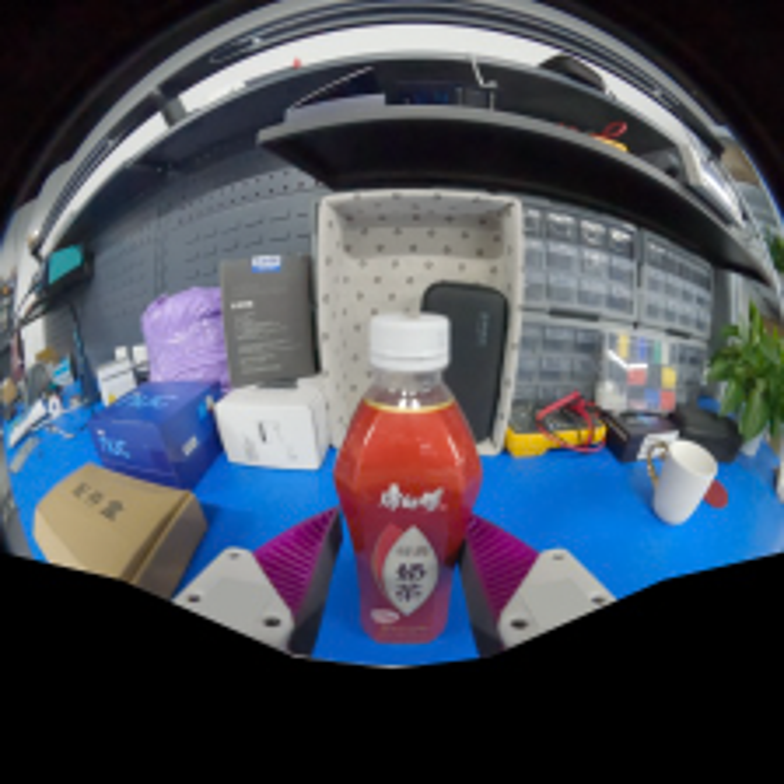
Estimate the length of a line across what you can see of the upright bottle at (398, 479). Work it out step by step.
Actual size: about 5.8 cm
Edge pixels: (337, 479), (481, 479)
Apparent size = 481 - 337 = 144 px
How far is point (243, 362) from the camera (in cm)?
42.6
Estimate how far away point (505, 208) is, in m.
0.322
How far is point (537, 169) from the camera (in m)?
0.360
